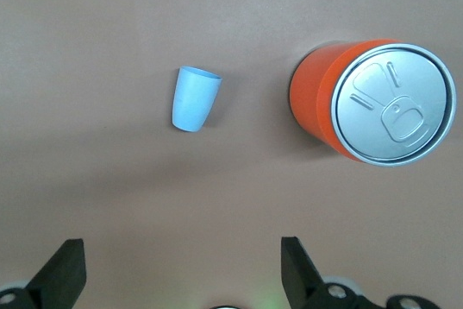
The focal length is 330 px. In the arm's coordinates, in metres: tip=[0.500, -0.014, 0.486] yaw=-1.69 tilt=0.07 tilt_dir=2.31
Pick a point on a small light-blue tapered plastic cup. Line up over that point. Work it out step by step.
Small light-blue tapered plastic cup: pixel (197, 90)
Spot straight below the gripper: (207, 113)
Offset right in the picture: about -0.017 m
Offset up in the picture: about 0.043 m
Picture right, in the arm's axes = (cos(yaw), sin(yaw)) = (cos(-1.69), sin(-1.69)) = (-0.119, -0.993)
Picture up, in the arm's axes = (-sin(yaw), cos(yaw)) = (0.993, -0.119)
Move = offset right * picture right + offset up * picture up = -0.017 * (-0.119, -0.993) + 0.043 * (0.993, -0.119) = (0.045, 0.012) m
Target = tip + move = (0.500, -0.014) + (0.045, 0.012) = (0.545, -0.002) m
Length of the move = sqrt(0.045^2 + 0.012^2) = 0.047 m
Lined up before moving (within 0.02 m)? 0.047 >= 0.02, so no
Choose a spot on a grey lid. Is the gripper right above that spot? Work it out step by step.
Grey lid: pixel (394, 100)
Spot straight below the gripper: (207, 113)
Offset right in the picture: about 0.252 m
Offset up in the picture: about 0.037 m
Picture right, in the arm's axes = (cos(yaw), sin(yaw)) = (cos(-1.69), sin(-1.69)) = (-0.119, -0.993)
Picture up, in the arm's axes = (-sin(yaw), cos(yaw)) = (0.993, -0.119)
Move = offset right * picture right + offset up * picture up = 0.252 * (-0.119, -0.993) + 0.037 * (0.993, -0.119) = (0.007, -0.255) m
Target = tip + move = (0.500, -0.014) + (0.007, -0.255) = (0.507, -0.269) m
Length of the move = sqrt(0.007^2 + (-0.255)^2) = 0.255 m
Lined up (within 0.02 m)? 0.255 >= 0.02, so no
